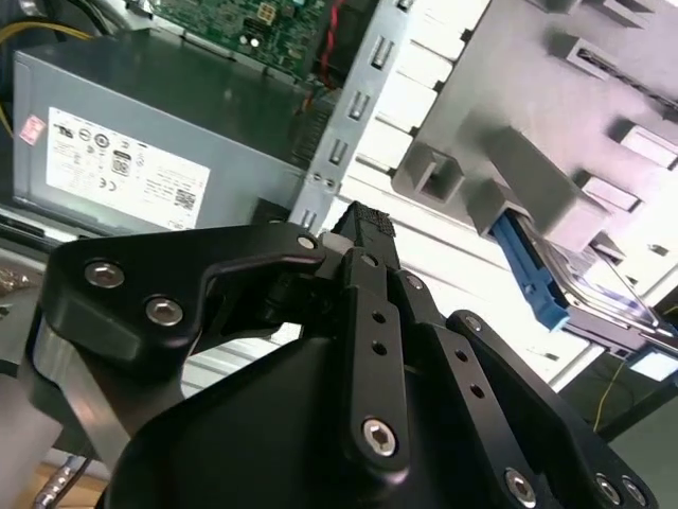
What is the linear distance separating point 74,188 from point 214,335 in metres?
0.166

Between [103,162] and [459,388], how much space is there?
20.0 centimetres

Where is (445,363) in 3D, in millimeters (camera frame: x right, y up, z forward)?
(24, -25, 93)

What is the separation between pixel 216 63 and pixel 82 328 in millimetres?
282

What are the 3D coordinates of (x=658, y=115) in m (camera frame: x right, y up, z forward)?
(0.252, 0.107, 0.325)

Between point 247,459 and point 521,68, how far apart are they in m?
0.342

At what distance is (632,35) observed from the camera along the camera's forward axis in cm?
30.0

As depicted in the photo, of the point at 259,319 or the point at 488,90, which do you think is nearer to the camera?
the point at 259,319

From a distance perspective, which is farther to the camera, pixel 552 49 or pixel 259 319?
pixel 552 49

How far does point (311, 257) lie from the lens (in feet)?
0.364

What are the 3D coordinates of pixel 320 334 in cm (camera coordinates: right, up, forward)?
(-0.4, -2.2, 11.0)

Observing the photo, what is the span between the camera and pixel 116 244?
0.265ft

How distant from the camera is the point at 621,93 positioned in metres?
0.320

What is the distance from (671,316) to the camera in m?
1.390

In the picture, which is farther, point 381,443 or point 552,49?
point 552,49

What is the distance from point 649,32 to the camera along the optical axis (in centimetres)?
29.8

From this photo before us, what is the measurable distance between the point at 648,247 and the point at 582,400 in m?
1.589

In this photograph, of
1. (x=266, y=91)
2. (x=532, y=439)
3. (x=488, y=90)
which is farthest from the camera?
(x=488, y=90)

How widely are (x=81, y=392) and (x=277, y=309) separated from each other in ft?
0.160

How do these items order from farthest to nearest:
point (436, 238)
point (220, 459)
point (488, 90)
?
point (436, 238) > point (488, 90) > point (220, 459)

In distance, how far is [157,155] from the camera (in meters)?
0.204

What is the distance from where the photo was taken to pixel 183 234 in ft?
0.308

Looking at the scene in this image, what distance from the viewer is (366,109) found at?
0.174 meters
